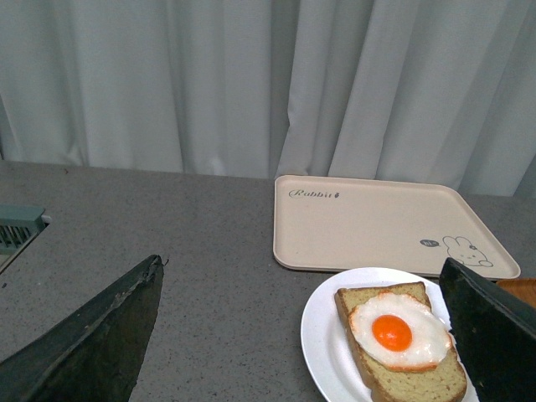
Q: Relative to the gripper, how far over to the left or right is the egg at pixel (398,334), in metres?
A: right by 0.128 m
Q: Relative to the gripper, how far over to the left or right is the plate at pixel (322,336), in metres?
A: right by 0.052 m
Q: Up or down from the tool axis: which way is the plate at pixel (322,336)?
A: down
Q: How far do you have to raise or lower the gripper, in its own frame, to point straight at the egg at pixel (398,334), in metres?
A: down by 0.226 m
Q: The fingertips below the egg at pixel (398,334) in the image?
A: no
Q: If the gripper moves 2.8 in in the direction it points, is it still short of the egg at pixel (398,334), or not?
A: yes
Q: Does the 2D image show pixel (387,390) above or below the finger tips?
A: below
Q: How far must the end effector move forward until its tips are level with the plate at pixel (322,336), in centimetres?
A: 17.1 cm
